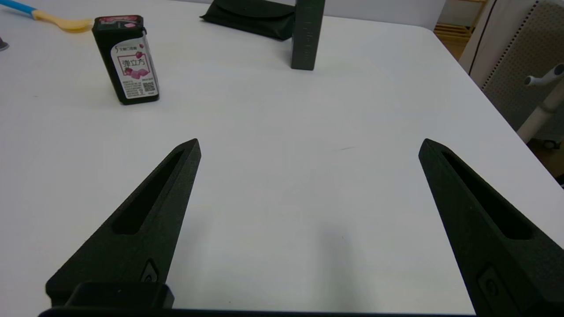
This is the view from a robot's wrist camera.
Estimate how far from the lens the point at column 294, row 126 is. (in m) 0.306
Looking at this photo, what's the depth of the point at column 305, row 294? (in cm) 17.9
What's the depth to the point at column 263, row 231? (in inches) 8.3
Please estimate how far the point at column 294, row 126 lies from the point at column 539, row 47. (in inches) 47.4
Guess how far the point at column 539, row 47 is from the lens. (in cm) 101.1
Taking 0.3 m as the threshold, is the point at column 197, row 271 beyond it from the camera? no
